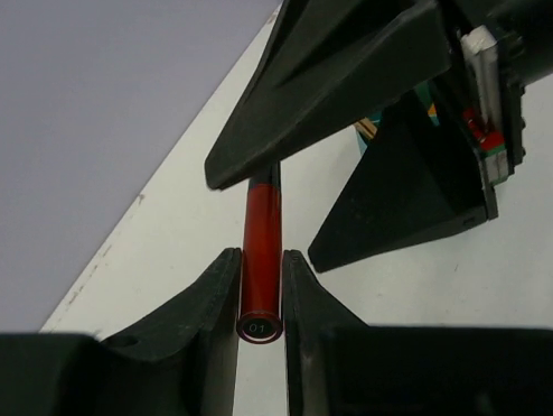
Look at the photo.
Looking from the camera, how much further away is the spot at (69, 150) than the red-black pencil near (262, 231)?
37.2cm
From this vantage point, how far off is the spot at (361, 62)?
11.0cm
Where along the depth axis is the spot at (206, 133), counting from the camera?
64.7cm
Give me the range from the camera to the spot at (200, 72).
66.3cm
